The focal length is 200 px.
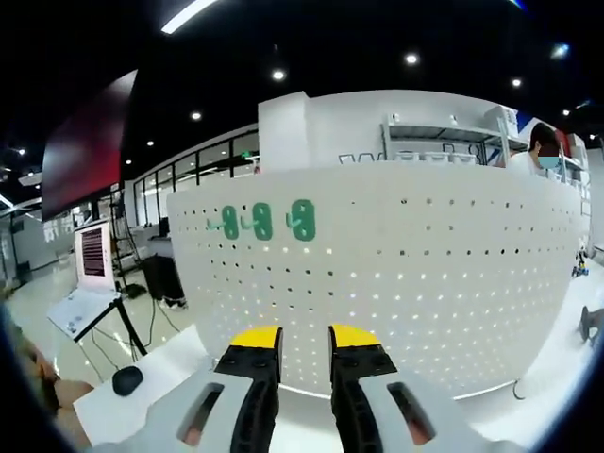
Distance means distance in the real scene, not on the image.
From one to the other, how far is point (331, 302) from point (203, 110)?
398.1 centimetres

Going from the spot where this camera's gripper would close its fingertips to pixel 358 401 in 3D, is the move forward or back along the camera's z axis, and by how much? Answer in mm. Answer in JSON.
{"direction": "back", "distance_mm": 83}

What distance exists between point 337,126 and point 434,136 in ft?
4.252

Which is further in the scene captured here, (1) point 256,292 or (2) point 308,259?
(1) point 256,292

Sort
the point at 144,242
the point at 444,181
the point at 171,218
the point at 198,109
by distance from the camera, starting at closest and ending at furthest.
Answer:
1. the point at 444,181
2. the point at 171,218
3. the point at 198,109
4. the point at 144,242

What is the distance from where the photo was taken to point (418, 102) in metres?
1.939

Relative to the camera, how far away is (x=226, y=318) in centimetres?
29.8

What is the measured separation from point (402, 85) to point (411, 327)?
9.918 ft

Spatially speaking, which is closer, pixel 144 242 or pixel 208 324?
pixel 208 324

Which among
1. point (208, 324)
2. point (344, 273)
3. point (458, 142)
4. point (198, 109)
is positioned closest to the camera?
point (344, 273)

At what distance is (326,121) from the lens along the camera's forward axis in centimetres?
244.2

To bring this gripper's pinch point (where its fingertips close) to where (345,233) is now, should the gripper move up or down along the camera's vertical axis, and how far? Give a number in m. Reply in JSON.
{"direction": "up", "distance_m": 0.055}

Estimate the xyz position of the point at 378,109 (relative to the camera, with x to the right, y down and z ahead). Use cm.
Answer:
(98.3, -165.3, 216.7)

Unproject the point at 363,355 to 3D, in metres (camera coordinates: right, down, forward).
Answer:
(0.025, 0.053, 0.073)

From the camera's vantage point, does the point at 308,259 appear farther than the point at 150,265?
No

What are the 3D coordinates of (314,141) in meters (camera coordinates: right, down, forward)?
(0.128, -1.264, 2.523)

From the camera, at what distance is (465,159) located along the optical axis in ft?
4.701

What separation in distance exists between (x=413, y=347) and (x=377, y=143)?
101.52 inches

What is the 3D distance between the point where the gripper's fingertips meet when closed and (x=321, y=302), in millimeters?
102

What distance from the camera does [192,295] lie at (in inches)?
12.76

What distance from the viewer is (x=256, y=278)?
0.830 feet

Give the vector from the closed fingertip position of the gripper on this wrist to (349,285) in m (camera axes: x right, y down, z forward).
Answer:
(0.037, 0.001, 0.082)

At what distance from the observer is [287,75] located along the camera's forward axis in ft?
7.190

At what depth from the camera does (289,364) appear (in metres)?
0.273

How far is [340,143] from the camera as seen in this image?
8.015 feet

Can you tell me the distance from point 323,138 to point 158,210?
16.005ft

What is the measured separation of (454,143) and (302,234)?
111.13 inches
